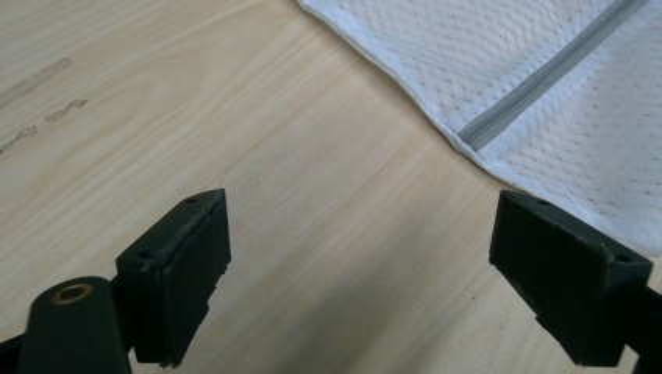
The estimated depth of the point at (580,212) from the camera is 0.148 meters.
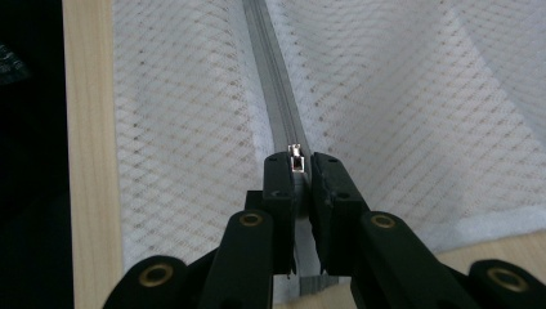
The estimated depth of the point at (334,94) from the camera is 0.150 meters.
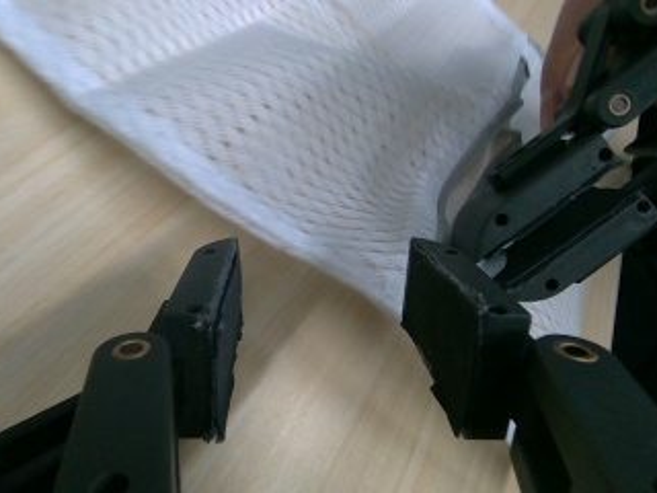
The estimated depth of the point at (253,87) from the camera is 0.153 meters.
